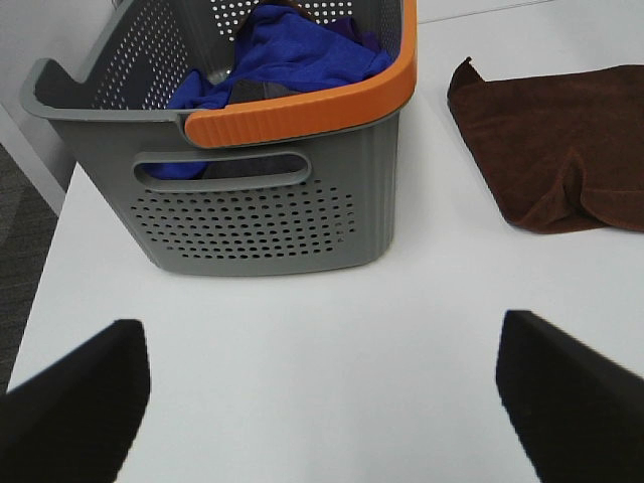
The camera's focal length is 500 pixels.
Operator: Along the viewing direction, how far away is the spot at pixel x=130, y=405?
Robot: 10.9 centimeters.
Operator: Which sits closer to the camera, the spot at pixel x=403, y=77 or the spot at pixel x=447, y=76, in this frame?
Robot: The spot at pixel x=403, y=77.
Operator: I want to know how far the spot at pixel x=322, y=288 is from the camera.
Robot: 42.6 centimeters.
Operator: Can you see whether the spot at pixel x=337, y=117 or the spot at pixel x=145, y=34 is farther from the camera?
Robot: The spot at pixel x=145, y=34.
Operator: So how far away from us is the spot at pixel x=323, y=73 in this picture?
Robot: 55.2 centimeters.
Operator: Roughly how far is the spot at pixel x=323, y=73 from the spot at pixel x=145, y=34 in the actual scene?
Robot: 18.9 centimeters.
Operator: Roughly how far is the spot at pixel x=322, y=288 from the spot at pixel x=403, y=77 in the actual scene?
Robot: 20.0 centimeters.
